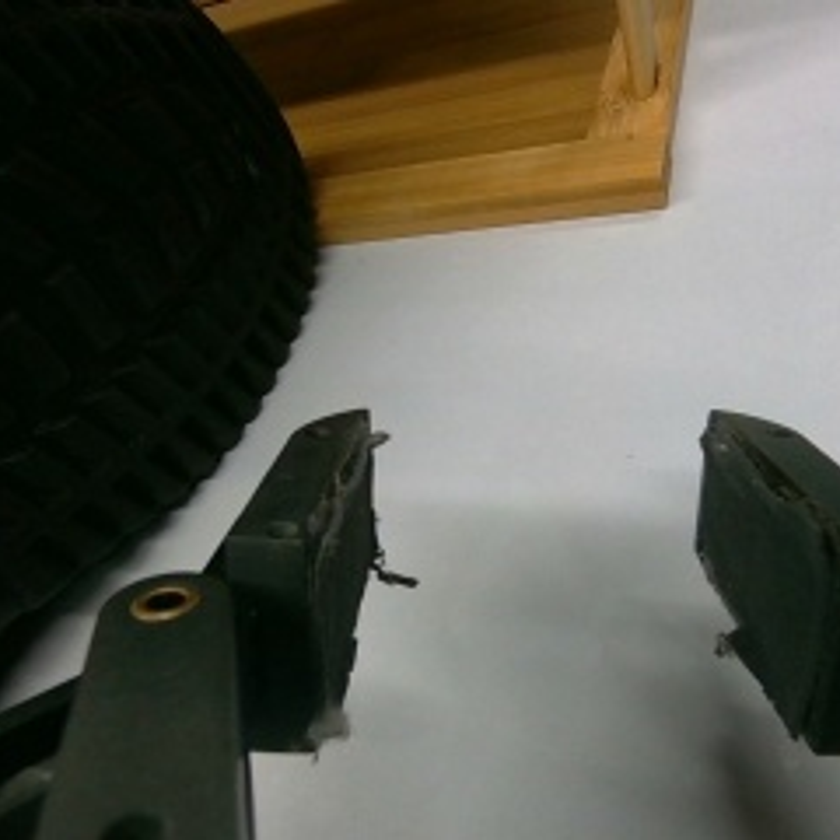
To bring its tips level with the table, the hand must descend 2.8 cm.
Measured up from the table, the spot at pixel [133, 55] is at 6.9 cm.
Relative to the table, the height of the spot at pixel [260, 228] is 2.5 cm.
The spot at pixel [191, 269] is 3.4 cm above the table.
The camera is 11.6 cm above the table.
